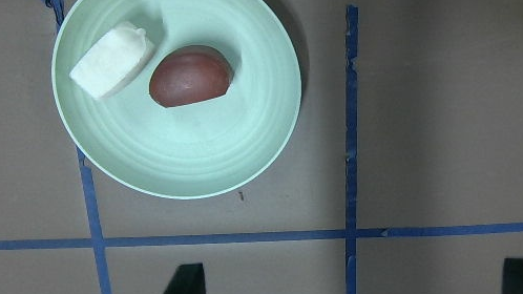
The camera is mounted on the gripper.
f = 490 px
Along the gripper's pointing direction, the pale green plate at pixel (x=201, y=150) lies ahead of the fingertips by 27.4cm.
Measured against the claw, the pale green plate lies left.
